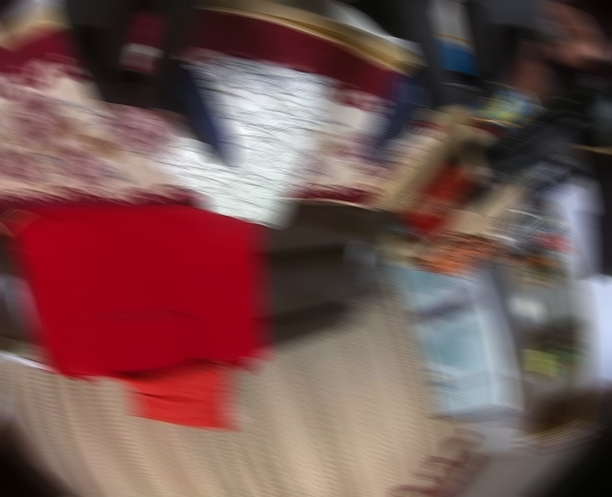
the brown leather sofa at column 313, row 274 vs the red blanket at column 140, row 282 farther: the brown leather sofa
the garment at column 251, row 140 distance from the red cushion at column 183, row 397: 851mm
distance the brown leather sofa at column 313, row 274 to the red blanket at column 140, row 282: 590mm
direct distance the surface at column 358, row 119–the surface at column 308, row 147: 165mm
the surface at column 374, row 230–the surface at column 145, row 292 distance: 891mm
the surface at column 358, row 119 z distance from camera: 470mm
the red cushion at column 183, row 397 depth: 589mm
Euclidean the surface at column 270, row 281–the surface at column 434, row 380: 1131mm
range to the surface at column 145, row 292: 548mm
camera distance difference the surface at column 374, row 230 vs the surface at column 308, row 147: 569mm
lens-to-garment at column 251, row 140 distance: 326mm
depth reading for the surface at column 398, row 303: 1226mm
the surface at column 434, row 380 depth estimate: 968mm
